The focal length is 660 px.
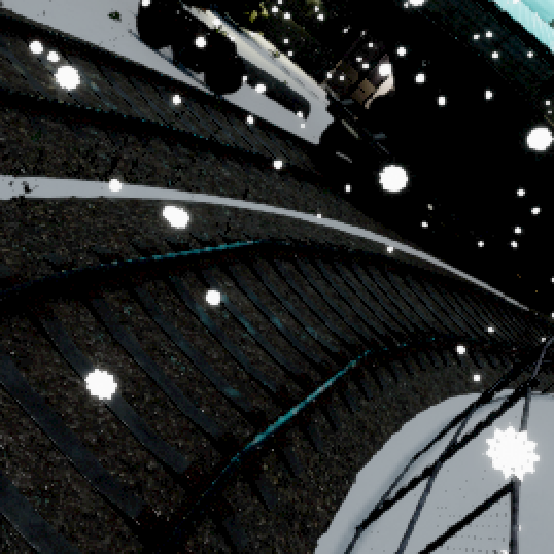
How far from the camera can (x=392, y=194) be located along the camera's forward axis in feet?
55.3

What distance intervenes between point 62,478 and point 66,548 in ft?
1.71

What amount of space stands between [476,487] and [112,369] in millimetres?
5622

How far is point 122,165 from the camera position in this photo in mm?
8795

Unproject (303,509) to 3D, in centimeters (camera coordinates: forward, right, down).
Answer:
(587, 21, 203)

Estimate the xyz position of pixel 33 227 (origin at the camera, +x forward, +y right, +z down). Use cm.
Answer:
(620, -236, -48)

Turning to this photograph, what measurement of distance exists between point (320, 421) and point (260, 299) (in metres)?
1.93

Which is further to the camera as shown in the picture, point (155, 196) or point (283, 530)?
point (155, 196)

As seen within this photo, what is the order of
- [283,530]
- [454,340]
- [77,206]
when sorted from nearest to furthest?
1. [283,530]
2. [77,206]
3. [454,340]

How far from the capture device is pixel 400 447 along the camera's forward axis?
26.9 ft

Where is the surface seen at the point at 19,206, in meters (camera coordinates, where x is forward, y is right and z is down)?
(6.04, -2.44, -0.67)

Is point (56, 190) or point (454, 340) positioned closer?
point (56, 190)

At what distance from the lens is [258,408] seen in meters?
6.22

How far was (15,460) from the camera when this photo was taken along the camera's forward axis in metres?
4.08

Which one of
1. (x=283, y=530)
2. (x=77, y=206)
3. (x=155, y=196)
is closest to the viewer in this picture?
(x=283, y=530)

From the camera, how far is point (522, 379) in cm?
1463

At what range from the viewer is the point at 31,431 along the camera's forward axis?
433cm

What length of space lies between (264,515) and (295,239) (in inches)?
241

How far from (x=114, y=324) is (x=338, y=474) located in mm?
2737

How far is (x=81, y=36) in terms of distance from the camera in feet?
40.2

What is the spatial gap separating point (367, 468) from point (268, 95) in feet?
50.7

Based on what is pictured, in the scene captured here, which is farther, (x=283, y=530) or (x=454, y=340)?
(x=454, y=340)

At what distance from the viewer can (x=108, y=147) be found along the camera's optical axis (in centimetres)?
880
